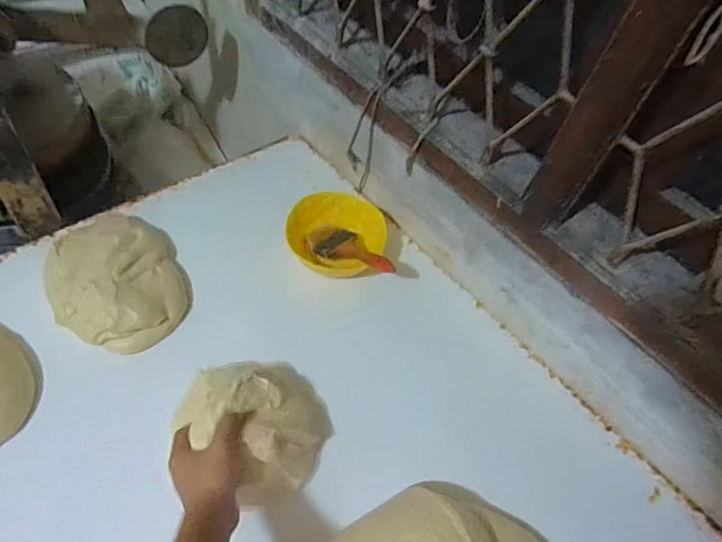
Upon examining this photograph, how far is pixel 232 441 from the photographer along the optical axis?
563 mm

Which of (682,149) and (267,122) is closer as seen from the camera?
(682,149)

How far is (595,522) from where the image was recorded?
698 mm

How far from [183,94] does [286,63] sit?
49.9 centimetres

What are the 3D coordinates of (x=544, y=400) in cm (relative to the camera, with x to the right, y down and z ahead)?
(28.1, 19.8, 77.2)

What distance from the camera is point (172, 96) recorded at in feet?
4.229

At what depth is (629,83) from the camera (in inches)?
19.86

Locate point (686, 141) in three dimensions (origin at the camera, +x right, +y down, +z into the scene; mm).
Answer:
(376, -149, 583)

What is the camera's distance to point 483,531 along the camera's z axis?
0.576m

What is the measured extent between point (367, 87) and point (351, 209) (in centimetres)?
19.7

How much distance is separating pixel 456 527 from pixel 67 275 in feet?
1.963

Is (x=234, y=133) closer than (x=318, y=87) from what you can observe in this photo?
No

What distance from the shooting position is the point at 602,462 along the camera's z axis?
72.3 centimetres

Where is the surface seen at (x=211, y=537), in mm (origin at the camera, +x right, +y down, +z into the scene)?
(-133, 238, 450)

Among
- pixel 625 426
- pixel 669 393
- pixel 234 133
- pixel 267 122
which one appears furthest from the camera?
pixel 234 133

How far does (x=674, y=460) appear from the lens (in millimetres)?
687

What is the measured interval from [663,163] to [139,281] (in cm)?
71.2

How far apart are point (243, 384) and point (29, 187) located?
0.434 metres

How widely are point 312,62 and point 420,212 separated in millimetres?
322

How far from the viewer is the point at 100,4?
803 mm

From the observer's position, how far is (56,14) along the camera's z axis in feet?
2.538

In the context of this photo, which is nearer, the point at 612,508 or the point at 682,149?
the point at 682,149

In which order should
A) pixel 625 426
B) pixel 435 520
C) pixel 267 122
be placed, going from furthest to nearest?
pixel 267 122 > pixel 625 426 > pixel 435 520
